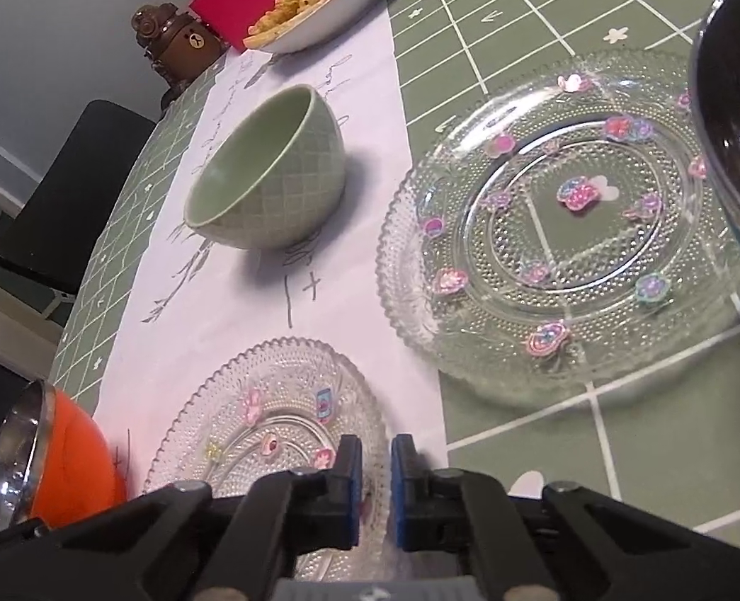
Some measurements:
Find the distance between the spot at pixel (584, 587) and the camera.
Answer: 62 mm.
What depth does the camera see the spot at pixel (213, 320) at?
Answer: 300 mm.
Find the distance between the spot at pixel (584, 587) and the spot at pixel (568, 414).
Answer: 80 mm.
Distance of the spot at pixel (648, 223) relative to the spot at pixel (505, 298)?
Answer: 55 mm.
